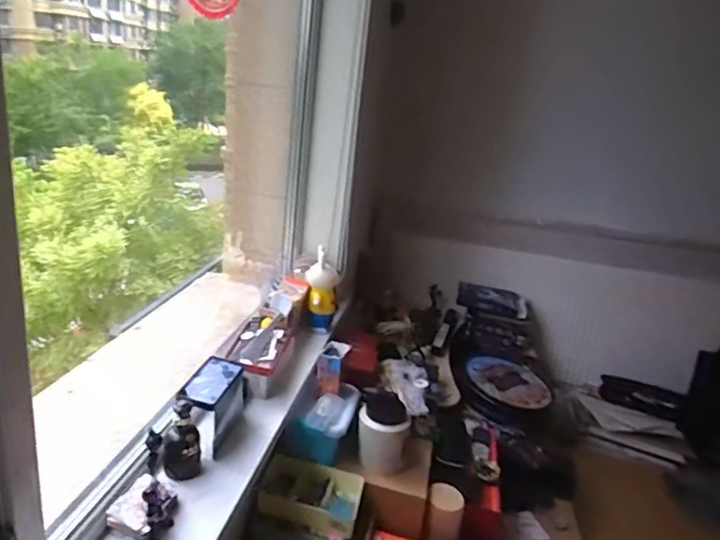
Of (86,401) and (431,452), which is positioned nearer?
(86,401)

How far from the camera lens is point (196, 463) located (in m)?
0.860

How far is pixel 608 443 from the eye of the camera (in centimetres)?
180.4

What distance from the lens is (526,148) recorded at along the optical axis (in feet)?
5.959

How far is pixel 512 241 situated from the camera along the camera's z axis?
84.15 inches

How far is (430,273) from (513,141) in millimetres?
528

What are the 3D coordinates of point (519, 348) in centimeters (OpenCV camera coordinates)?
(51.2, 25.6, 186.6)

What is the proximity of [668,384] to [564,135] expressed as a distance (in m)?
0.900

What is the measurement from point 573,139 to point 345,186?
71.3cm

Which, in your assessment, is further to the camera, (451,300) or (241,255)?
(451,300)

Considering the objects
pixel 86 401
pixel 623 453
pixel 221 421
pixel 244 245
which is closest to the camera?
pixel 221 421

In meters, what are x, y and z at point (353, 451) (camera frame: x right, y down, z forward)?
(-0.024, 0.413, 1.245)

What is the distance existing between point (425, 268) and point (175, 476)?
1.269 metres

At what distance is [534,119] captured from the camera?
171.2 cm

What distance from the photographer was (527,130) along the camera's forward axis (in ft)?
5.776

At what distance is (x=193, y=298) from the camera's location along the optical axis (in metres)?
1.348

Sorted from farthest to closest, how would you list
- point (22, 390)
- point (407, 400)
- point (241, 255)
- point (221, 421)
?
point (241, 255) → point (407, 400) → point (221, 421) → point (22, 390)

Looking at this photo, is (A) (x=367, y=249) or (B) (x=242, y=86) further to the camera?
(A) (x=367, y=249)

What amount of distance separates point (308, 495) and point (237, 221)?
0.829 meters

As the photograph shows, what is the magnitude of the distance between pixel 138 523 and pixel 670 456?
1.605 metres

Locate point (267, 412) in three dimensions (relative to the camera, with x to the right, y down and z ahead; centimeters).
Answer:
(-18.9, 27.9, 104.1)

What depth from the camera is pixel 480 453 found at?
1334 mm

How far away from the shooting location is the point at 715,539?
68.01 inches
